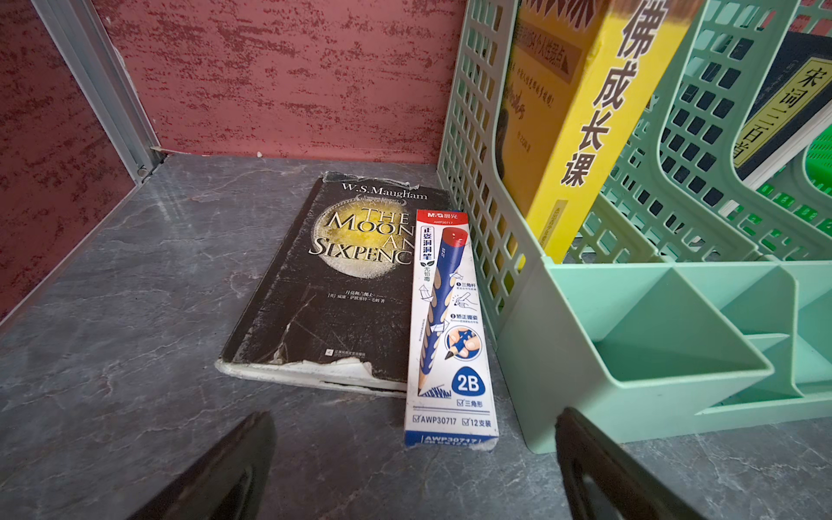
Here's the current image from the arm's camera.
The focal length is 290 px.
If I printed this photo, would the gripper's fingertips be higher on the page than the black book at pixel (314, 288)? No.
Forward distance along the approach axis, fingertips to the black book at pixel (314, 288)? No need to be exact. 13cm.
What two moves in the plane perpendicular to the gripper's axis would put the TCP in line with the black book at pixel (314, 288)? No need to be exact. Shift 7cm to the left and 3cm down.
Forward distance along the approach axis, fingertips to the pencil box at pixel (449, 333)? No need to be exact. 8cm.
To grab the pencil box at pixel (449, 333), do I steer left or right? Confirmed: right.
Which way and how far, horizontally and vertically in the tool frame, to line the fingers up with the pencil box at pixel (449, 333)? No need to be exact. Move the gripper 2cm to the right and 4cm down.
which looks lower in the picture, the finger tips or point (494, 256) In the picture, the finger tips appear lower than point (494, 256).
